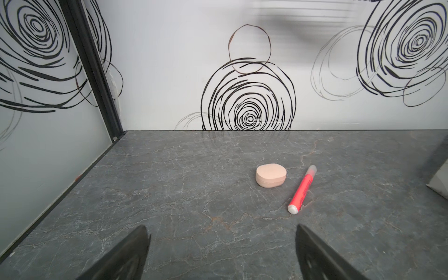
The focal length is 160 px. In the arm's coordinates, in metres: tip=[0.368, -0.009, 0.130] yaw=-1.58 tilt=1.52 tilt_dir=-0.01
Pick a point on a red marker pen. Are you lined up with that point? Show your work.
Red marker pen: pixel (302, 189)
Going straight down, the gripper lands: below the picture
Error right in the picture ≈ 0.146 m
Error up in the picture ≈ 0.144 m
Picture right, in the arm's axes = (cos(yaw), sin(yaw)) = (cos(-1.58), sin(-1.58)) = (-0.009, -1.000)
Picture up, in the arm's axes = (-sin(yaw), cos(yaw)) = (1.000, -0.009)
Move = error right · picture right + error up · picture up = 0.146 · (-0.009, -1.000) + 0.144 · (1.000, -0.009) = (0.143, -0.147) m
Goal = tip + move = (0.368, -0.009) + (0.143, -0.147) = (0.511, -0.156) m
Distance to move = √(0.143² + (-0.147)²) = 0.205 m
Lined up (within 0.02 m)? 0.205 ≥ 0.02, so no
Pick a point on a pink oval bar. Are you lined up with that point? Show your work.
Pink oval bar: pixel (271, 178)
Going straight down, the gripper lands: below the picture
Error right in the picture ≈ 0.091 m
Error up in the picture ≈ 0.158 m
Picture right, in the arm's axes = (cos(yaw), sin(yaw)) = (cos(-1.58), sin(-1.58)) = (-0.009, -1.000)
Picture up, in the arm's axes = (-sin(yaw), cos(yaw)) = (1.000, -0.009)
Move = error right · picture right + error up · picture up = 0.091 · (-0.009, -1.000) + 0.158 · (1.000, -0.009) = (0.157, -0.092) m
Goal = tip + move = (0.368, -0.009) + (0.157, -0.092) = (0.525, -0.101) m
Distance to move = √(0.157² + (-0.092)²) = 0.182 m
Lined up (within 0.02 m)? 0.182 ≥ 0.02, so no
